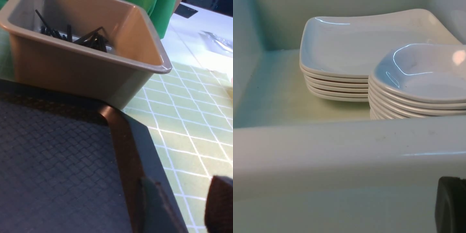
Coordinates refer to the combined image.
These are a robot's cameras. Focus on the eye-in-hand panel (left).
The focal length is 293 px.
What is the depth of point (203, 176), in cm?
36.1
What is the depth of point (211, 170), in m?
0.375
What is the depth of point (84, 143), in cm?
34.2
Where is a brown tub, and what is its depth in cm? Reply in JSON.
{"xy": [74, 68], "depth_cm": 37.7}
